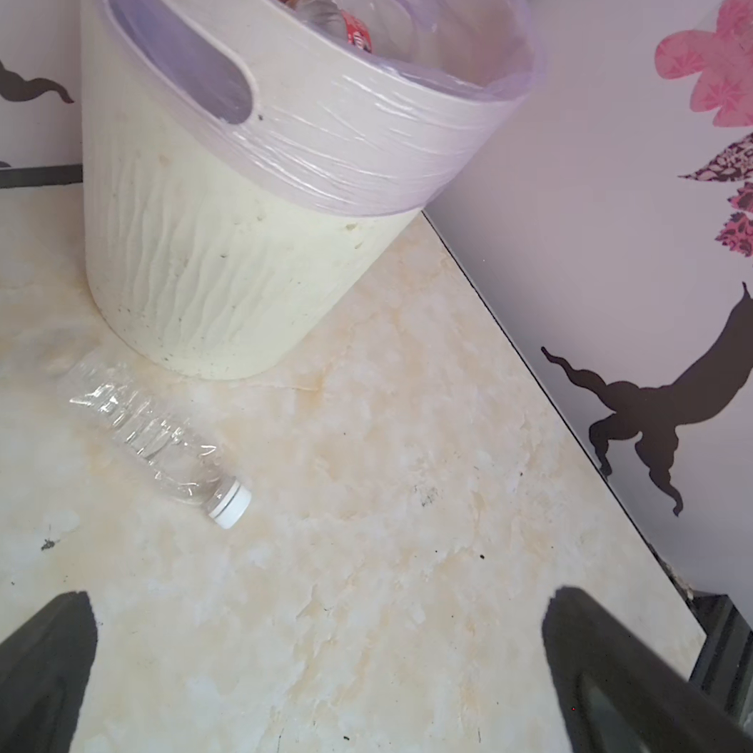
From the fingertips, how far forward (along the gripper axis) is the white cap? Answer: 204 mm.
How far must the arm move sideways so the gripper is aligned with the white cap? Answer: Left by 64 mm.
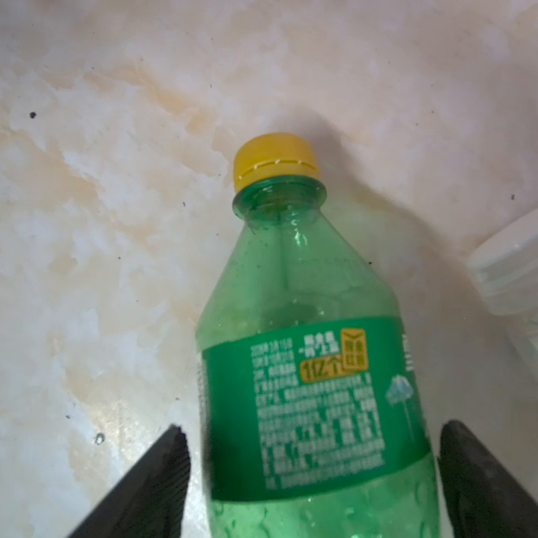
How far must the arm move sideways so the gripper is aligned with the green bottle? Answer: Right by 2 mm.
